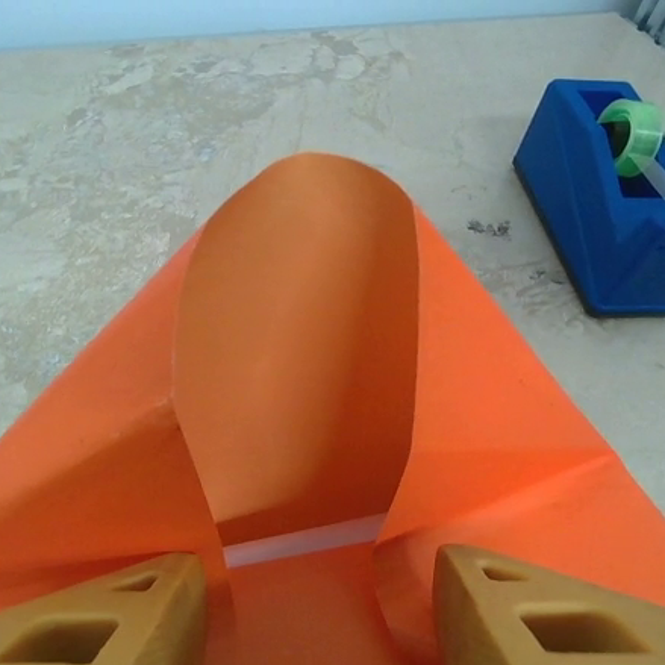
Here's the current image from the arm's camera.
Would a rule saying the gripper must be to the left of the green tape roll, in the camera's view, be satisfied?
A: yes
B: no
A
If I tell the robot to shift its gripper leftward in the camera frame, will that help it reach the green tape roll?
A: no
B: yes
A
